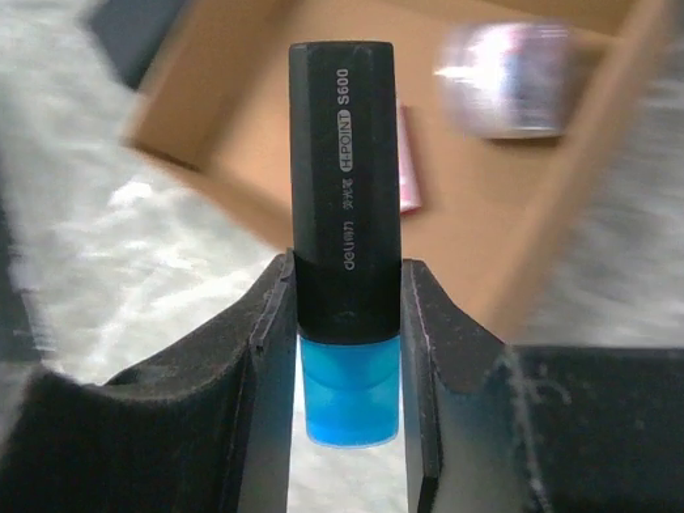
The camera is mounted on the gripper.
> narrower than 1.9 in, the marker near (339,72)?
yes
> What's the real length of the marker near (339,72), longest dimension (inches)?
approximately 4.0 in
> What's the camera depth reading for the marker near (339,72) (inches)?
approximately 5.0 in
